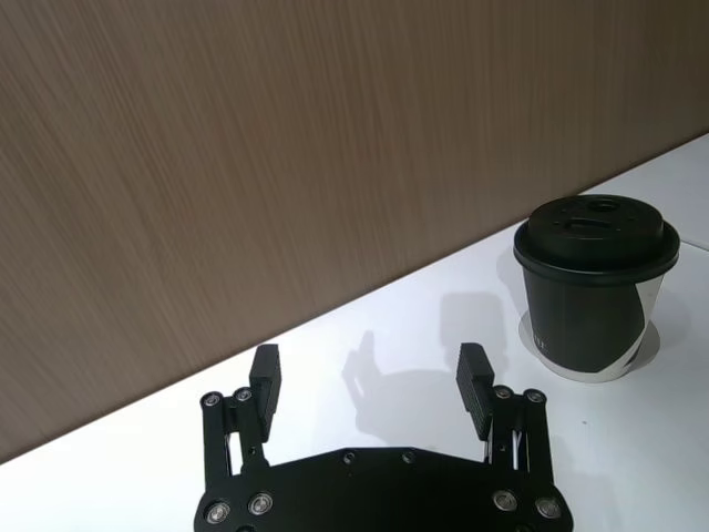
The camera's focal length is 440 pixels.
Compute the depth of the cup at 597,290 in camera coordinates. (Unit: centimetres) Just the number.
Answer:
23.3
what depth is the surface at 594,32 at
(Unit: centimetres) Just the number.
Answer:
46.1
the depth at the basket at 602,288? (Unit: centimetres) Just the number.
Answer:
not in view
